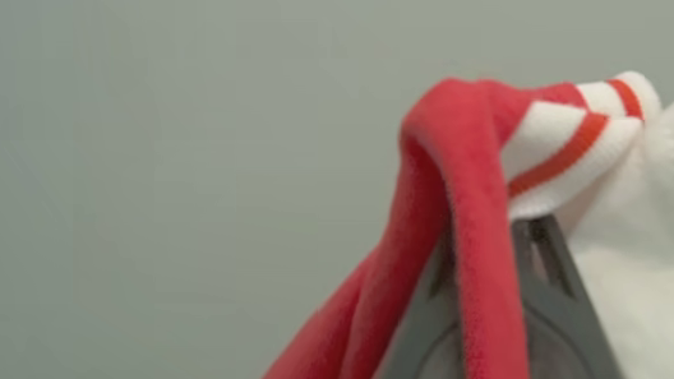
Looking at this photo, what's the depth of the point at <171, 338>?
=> I'd say 0.616 metres.
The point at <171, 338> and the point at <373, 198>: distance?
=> ~0.222 metres
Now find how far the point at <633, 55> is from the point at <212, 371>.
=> Around 0.544 metres, point to point.
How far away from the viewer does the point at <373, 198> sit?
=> Roughly 0.614 metres from the viewpoint.
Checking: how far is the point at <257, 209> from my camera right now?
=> That's 0.586 metres.
